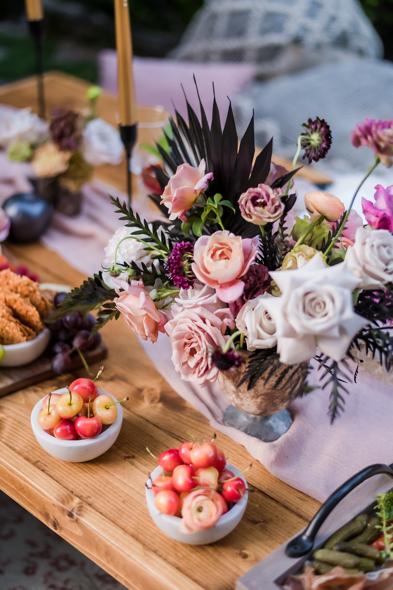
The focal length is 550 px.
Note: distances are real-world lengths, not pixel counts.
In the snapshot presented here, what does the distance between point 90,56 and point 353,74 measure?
2002mm

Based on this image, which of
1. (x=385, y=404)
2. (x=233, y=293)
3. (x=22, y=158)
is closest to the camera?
(x=233, y=293)

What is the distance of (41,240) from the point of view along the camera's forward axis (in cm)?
130

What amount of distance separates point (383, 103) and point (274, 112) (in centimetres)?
43

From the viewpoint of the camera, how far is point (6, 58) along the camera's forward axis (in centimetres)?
357

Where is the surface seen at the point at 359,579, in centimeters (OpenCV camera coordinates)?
(18, 31, 60)

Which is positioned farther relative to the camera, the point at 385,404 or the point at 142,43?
the point at 142,43

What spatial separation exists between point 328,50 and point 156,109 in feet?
5.00

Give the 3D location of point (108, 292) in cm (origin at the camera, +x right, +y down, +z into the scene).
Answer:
(-12, 0, 75)

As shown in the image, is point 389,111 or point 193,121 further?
point 389,111

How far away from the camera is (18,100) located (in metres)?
1.90

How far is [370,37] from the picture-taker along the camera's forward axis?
274cm

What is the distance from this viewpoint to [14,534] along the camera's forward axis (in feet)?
3.58

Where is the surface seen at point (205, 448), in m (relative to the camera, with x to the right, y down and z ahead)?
(0.01, 0.18, 0.64)

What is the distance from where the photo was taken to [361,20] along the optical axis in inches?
107

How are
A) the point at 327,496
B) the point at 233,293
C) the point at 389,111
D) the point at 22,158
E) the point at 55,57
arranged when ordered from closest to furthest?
the point at 233,293
the point at 327,496
the point at 22,158
the point at 389,111
the point at 55,57

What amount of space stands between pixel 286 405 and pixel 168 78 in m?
2.14

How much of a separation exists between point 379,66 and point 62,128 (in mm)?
1668

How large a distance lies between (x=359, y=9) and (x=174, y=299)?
106 inches

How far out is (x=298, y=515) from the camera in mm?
714

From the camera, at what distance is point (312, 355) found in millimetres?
567

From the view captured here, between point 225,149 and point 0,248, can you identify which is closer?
point 225,149

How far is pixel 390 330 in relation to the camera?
0.68 metres
